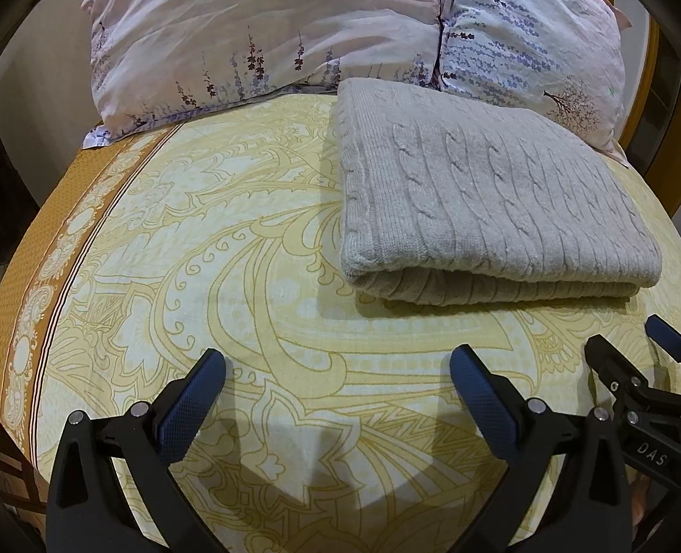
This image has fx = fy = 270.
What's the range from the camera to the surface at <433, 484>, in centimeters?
Around 7.6cm.

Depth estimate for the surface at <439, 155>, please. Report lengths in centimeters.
Around 11.6cm.

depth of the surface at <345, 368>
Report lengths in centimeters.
Around 10.5cm.

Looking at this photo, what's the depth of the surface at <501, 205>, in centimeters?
Around 10.5cm.

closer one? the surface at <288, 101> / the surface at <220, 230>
The surface at <220, 230>.

